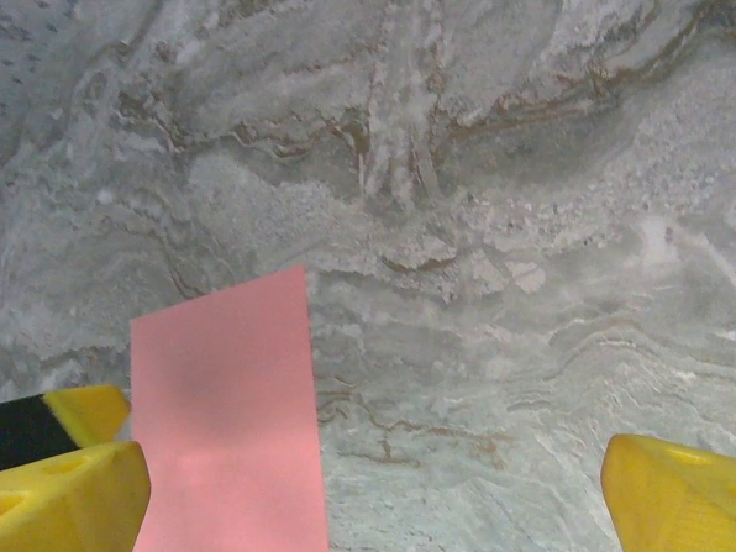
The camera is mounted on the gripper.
Kindly provide the distance between the surface at (419, 217) and the sheet at (227, 429). Report lengths in cm. Round it.
Around 18cm.
Tell me the distance between the camera and the sheet at (227, 429). Report lengths in cm. Round it.
Around 30cm.
What is the true 3D distance from the surface at (58, 404) to the surface at (159, 435)? Report lengths in cm. Round it.
Around 17cm.
Is it the case that the surface at (587, 461) is closer to the camera than the surface at (419, 217)?
Yes.
The surface at (58, 404) closer than 10cm to the lens?
No.
I'm trying to tell which is farther from the camera, the surface at (460, 543) or the surface at (353, 93).
The surface at (353, 93).
Quick one: the surface at (461, 435) nearer the lens than the surface at (159, 435)?
Yes.
I'm wondering how far the surface at (353, 93) is from the surface at (461, 435). Report lengths in cm. Round it.
Around 18cm.
